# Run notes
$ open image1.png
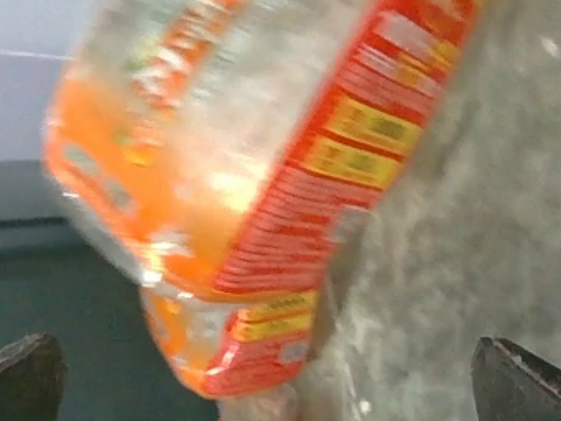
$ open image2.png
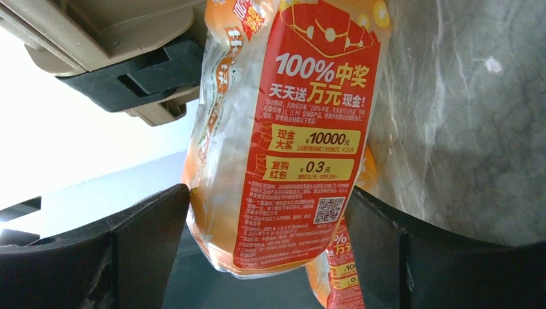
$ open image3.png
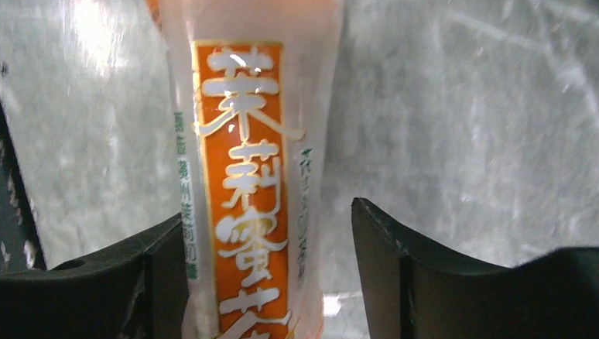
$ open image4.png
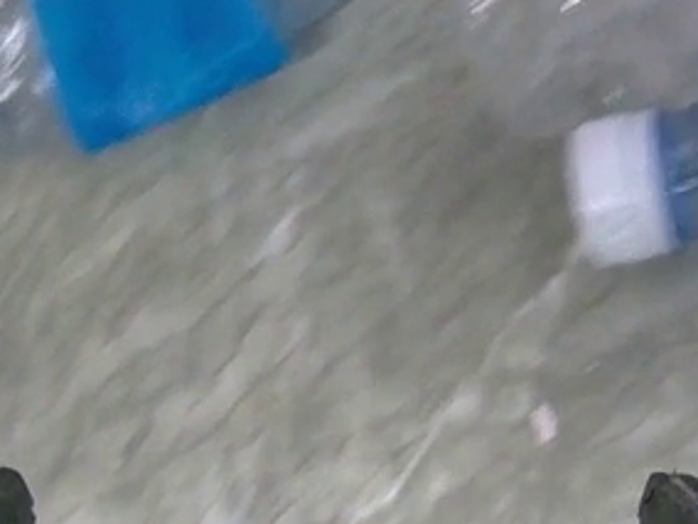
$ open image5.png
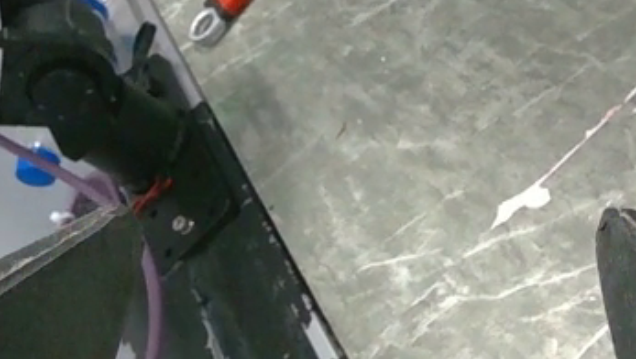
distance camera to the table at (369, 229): 45.0 cm.
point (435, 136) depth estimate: 44.8 cm.
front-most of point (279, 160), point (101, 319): Point (101, 319).
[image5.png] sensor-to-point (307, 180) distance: 49.8 cm.
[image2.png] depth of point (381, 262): 9.5 cm.
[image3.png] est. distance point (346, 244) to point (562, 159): 13.2 cm.
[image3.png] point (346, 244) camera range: 17.4 cm.
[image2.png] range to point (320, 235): 12.7 cm.
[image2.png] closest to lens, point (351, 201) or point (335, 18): Point (335, 18).
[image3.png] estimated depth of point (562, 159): 18.8 cm.
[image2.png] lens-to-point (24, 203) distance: 90.6 cm.
